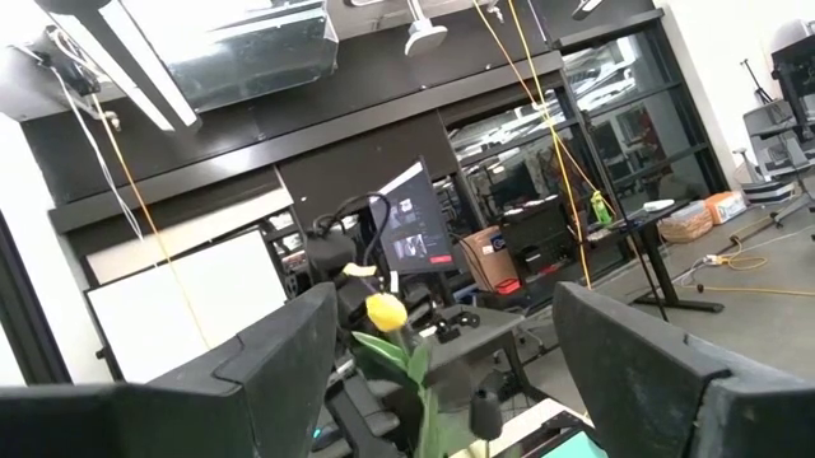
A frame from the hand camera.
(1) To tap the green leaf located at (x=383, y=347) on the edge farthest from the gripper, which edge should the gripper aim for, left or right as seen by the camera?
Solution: left
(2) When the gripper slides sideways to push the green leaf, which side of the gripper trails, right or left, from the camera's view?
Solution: right
